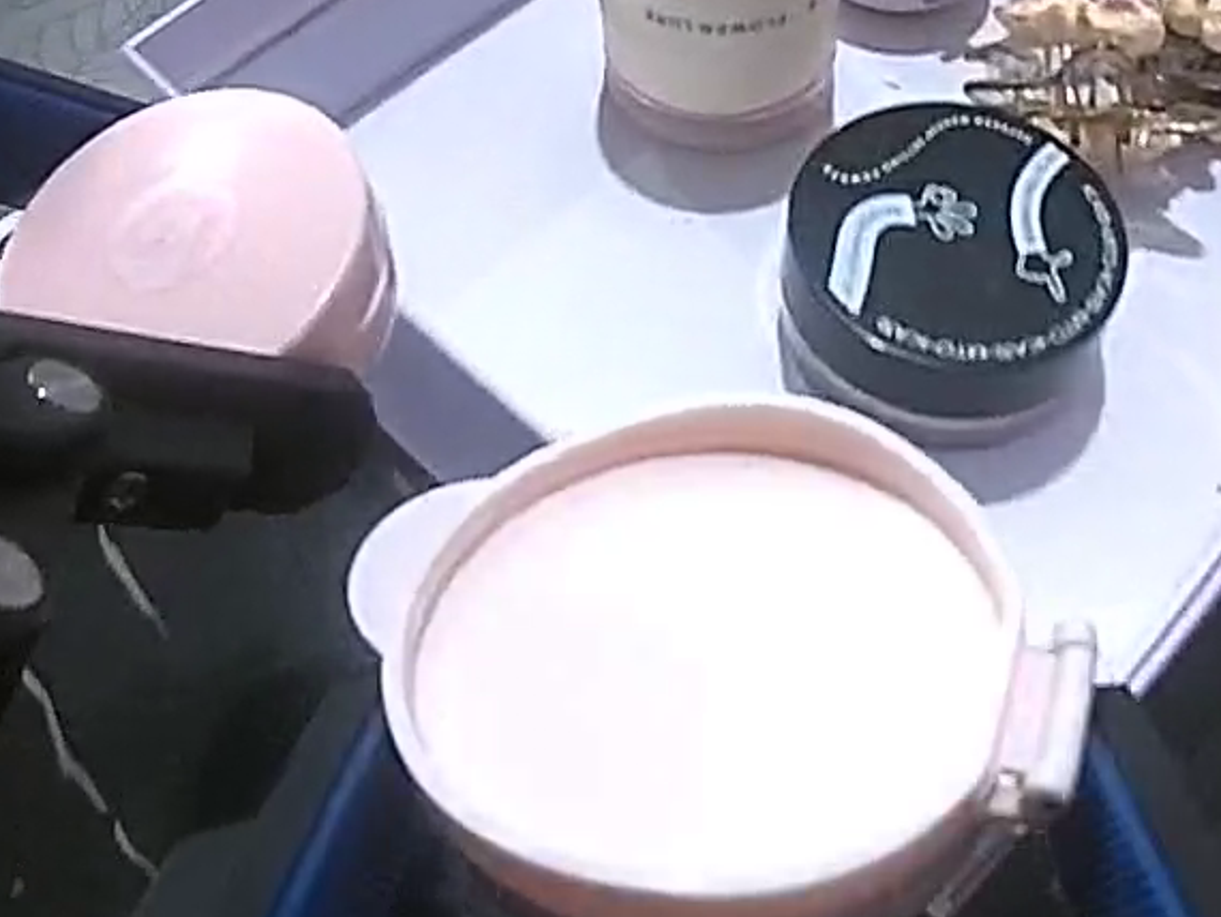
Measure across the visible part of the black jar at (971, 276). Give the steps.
Real size ≈ 6.5 cm
Edges: (787, 202), (1104, 330)
Size in the image = √((1104 - 787)² + (330 - 202)²) = 342 px
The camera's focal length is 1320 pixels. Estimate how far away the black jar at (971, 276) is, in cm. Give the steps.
Depth = focal length · real size / size in the image = 1320 · 6.5 / 342 = 25.1 cm
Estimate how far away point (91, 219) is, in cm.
15.1
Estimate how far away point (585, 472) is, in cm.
13.3
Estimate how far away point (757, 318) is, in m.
0.278
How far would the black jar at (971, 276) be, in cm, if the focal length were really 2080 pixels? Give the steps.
Depth = focal length · real size / size in the image = 2080 · 6.5 / 342 = 39.5 cm
